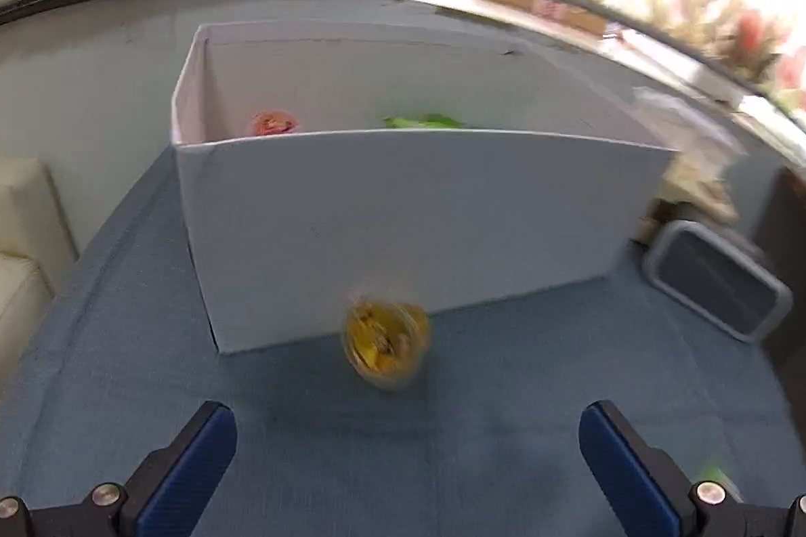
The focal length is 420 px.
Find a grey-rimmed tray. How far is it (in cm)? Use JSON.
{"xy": [717, 285], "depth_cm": 28.0}
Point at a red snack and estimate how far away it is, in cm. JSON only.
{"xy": [275, 124], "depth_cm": 30.3}
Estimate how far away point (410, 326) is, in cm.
19.5
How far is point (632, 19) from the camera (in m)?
0.371
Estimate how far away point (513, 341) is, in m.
0.245
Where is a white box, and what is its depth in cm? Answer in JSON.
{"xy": [418, 221], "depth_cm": 18.3}
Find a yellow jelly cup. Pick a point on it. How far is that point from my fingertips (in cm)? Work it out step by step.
Where the fingertips would meet: pixel (411, 392), depth ≈ 13.1 cm
Yellow jelly cup: pixel (385, 340), depth ≈ 20.0 cm
Ahead = object depth - fingertip depth = 20.0 - 13.1 = 6.9 cm
Right of the fingertips ≈ -1.3 cm
Down from the fingertips ≈ -0.7 cm
Straight-line distance = √(ahead² + right² + down²) = √(6.9² + (-1.3)² + (-0.7)²) = 7.1 cm
